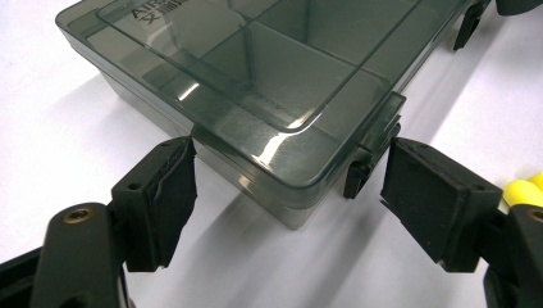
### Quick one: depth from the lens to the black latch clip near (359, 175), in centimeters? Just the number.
9.2

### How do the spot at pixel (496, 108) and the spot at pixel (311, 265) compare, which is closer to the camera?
spot at pixel (311, 265)

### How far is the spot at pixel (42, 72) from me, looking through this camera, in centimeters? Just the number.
17.2

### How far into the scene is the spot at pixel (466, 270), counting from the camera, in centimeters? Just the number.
6.8

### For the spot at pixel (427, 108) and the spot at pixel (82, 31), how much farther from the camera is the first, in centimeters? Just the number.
2.5

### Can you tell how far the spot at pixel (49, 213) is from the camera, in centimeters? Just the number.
12.1

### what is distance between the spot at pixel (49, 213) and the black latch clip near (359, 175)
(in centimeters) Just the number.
13.1

